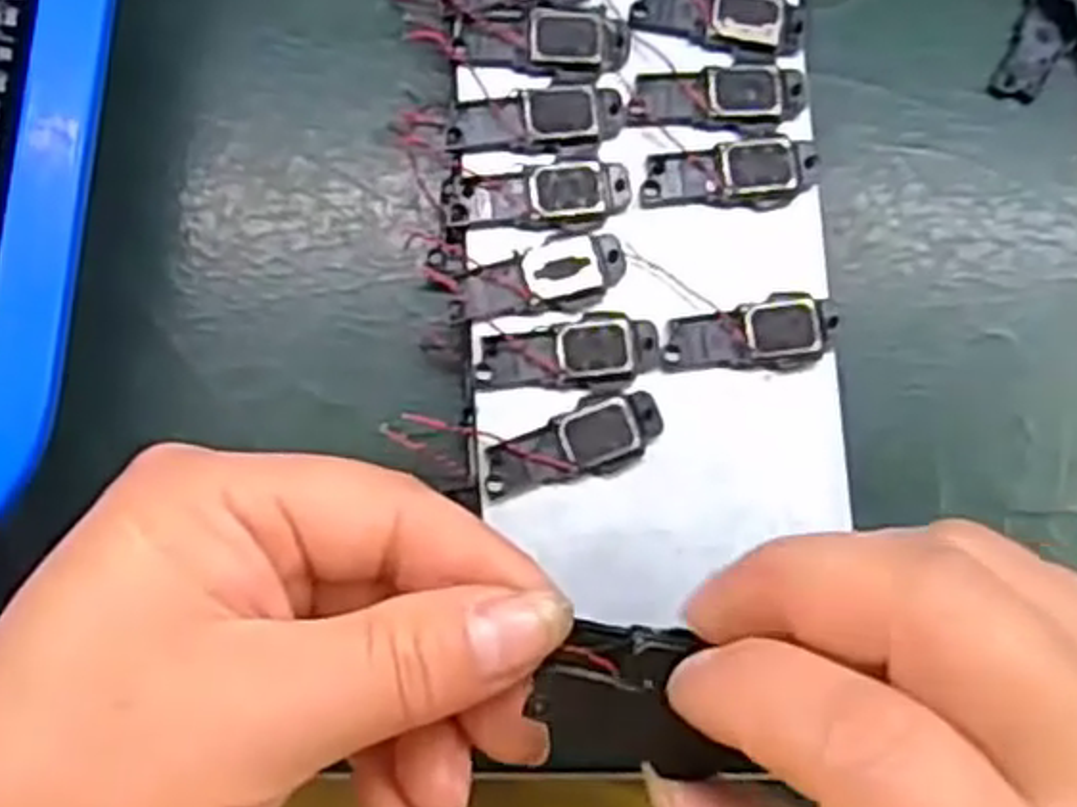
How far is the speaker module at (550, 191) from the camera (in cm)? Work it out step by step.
Opposite edges: (445, 202), (632, 190)
Actual size ≈ 4.1 cm
Size in pixels = √((632 - 445)² + (202 - 190)²) = 187 px
Focal length ≈ 1210 px
Depth = focal length · actual size / size in pixels = 1210 · 4.1 / 187 = 26.5 cm
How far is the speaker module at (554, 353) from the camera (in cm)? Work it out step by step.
Opposite edges: (471, 367), (659, 343)
Actual size ≈ 4.1 cm
Size in pixels = √((659 - 471)² + (367 - 343)²) = 190 px
Depth = focal length · actual size / size in pixels = 1210 · 4.1 / 190 = 26.1 cm
